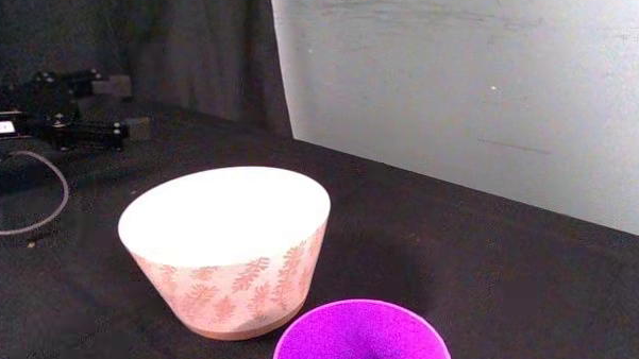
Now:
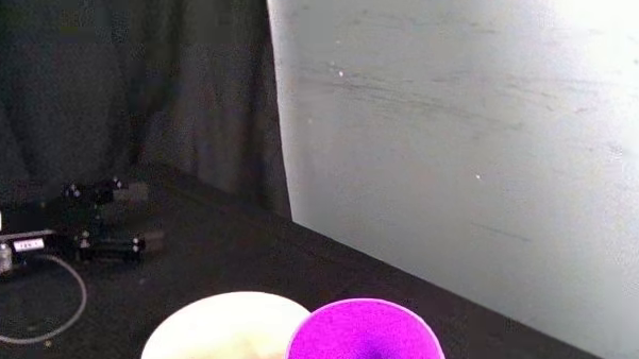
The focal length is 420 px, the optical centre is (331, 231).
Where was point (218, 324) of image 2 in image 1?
[209, 205]
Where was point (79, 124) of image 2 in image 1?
[65, 57]
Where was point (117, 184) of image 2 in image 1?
[96, 75]
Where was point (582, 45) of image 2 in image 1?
out of view
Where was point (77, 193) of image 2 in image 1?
[49, 80]
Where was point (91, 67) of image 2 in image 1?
out of view
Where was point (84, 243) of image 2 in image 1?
[58, 124]
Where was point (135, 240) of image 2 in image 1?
[116, 124]
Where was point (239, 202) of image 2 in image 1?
[238, 126]
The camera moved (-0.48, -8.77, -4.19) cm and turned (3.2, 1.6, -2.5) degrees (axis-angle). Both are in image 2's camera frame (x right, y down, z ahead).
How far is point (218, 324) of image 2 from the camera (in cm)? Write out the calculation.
Same point in image 1: (209, 205)
Lens distortion: small
Without the rotation = (209, 205) rotated by (-3.2, -1.6, 2.5) degrees = (197, 223)
Disparity in y = 223 − 324 = -101 px
Pixels from centre = 223 − 231 = -8 px
Depth = (focal length × move down − pixels from centre × move ahead) / disparity = (420 × (-8.77) − (-8) × (-4.19)) / (-101) = (-3683.4 − 33.52) / (-101) = -3716.92 / (-101) = 36.8 cm
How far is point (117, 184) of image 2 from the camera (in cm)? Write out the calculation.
Same point in image 1: (96, 75)
Lens distortion: small
Without the rotation = (96, 75) rotated by (-3.2, -1.6, 2.5) degrees = (92, 89)
Disparity in y = 89 − 184 = -95 px
Pixels from centre = 89 − 231 = -142 px
Depth = (focal length × move down − pixels from centre × move ahead) / disparity = (420 × (-8.77) − (-142) × (-4.19)) / (-95) = (-3683.4 − 594.98) / (-95) = -4278.38 / (-95) = 45.0 cm
